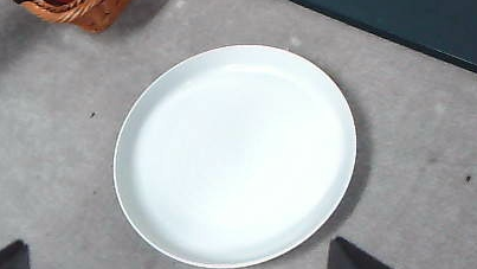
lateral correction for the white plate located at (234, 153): right
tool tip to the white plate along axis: 271 mm
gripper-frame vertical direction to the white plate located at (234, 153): down
